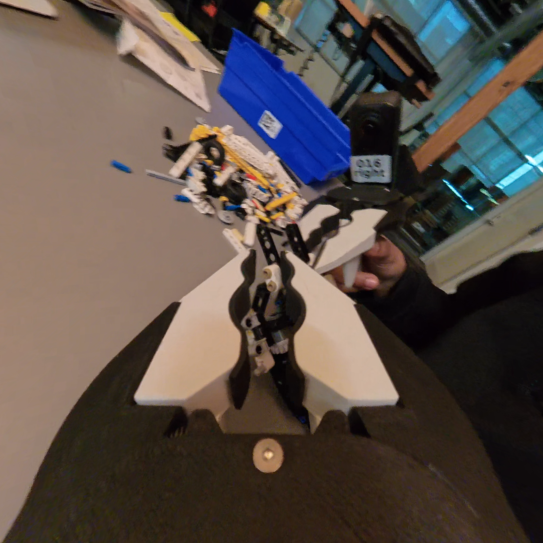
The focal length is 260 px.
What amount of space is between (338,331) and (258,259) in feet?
0.703

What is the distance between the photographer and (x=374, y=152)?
0.257 meters

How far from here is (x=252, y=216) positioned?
0.329 meters

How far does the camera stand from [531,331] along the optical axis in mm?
252

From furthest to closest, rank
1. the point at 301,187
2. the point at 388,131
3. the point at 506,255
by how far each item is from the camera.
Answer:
the point at 506,255, the point at 301,187, the point at 388,131

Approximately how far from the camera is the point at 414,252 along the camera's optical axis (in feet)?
13.370

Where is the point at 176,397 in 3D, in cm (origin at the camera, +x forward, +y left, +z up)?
(6.3, 2.4, -3.2)

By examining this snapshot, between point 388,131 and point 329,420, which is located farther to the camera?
point 388,131

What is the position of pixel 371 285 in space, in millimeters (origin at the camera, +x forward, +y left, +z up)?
(272, -106, -16)

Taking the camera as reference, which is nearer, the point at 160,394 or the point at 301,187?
the point at 160,394

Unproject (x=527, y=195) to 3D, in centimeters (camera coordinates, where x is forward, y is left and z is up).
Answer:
(318.1, -313.5, 92.7)

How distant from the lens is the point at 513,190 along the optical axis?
4.132m

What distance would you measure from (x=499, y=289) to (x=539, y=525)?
0.870ft

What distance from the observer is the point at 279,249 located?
329 mm

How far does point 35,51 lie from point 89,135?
12.4 centimetres

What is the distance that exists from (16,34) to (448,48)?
6993mm

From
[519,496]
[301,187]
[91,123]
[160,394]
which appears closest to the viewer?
[160,394]

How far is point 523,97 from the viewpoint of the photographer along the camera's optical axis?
4.127 meters

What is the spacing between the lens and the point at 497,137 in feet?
14.466

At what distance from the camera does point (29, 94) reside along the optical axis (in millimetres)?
234

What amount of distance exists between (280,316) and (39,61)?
1.163ft

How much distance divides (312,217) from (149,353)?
191 mm
